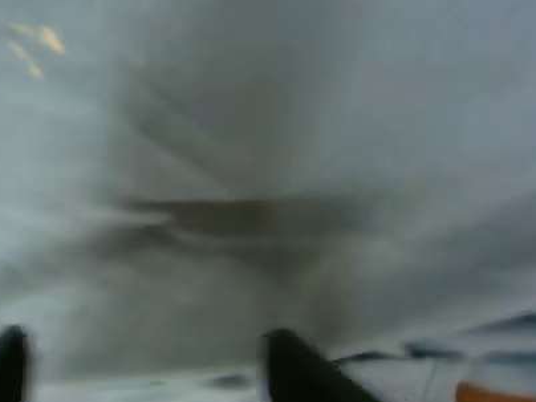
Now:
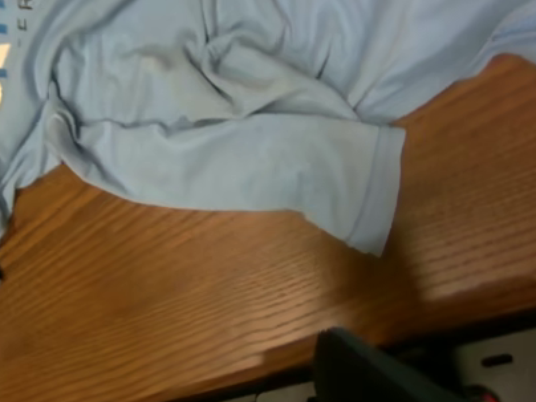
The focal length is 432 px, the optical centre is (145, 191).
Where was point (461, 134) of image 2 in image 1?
out of view
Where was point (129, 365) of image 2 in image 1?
out of view
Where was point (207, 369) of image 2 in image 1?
out of view
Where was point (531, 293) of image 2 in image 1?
out of view
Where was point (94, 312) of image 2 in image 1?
out of view
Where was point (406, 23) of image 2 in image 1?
out of view
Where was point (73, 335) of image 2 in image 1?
out of view
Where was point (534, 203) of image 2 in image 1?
out of view
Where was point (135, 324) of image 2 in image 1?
out of view
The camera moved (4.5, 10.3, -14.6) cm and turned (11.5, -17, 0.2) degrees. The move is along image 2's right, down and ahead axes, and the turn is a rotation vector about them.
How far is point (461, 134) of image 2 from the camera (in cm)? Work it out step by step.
Match in image 1: out of view, so can't triangulate
Depth by eye ≈ 26.2 cm
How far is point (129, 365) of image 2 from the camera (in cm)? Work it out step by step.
Match in image 1: out of view, so can't triangulate
Depth by eye ≈ 38.8 cm
